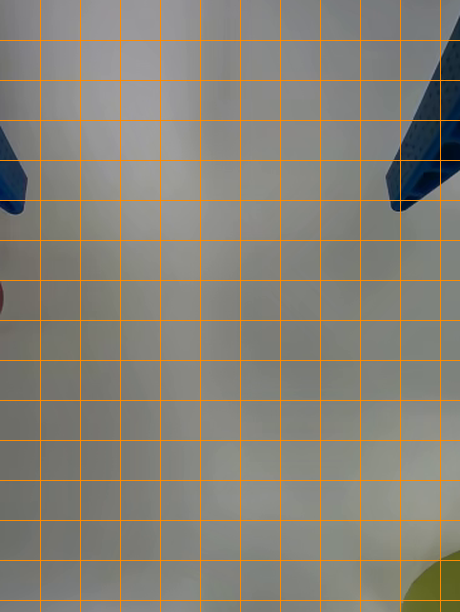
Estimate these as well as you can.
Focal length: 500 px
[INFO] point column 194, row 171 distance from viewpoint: 345 millimetres
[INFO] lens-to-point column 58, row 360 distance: 378 millimetres
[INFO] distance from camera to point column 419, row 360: 398 millimetres
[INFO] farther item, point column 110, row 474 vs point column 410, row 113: Point column 110, row 474
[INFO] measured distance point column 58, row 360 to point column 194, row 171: 177 millimetres
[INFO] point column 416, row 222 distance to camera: 365 millimetres
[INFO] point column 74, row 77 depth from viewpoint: 322 millimetres
